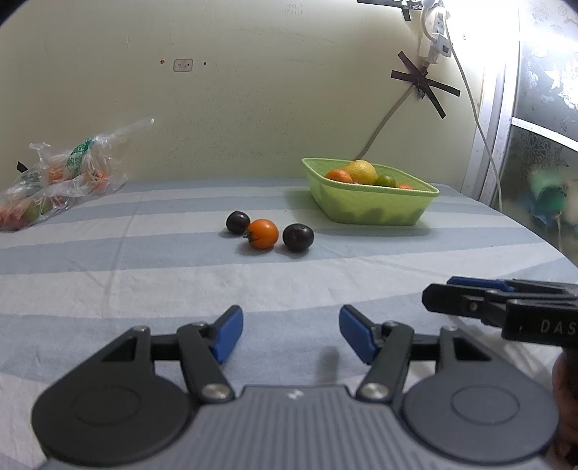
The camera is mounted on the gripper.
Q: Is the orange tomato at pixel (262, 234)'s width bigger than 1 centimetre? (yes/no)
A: Yes.
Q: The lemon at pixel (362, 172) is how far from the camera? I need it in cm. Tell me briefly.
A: Somewhere near 34.9 centimetres.
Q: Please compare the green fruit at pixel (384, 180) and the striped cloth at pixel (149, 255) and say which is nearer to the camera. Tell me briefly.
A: The striped cloth is closer.
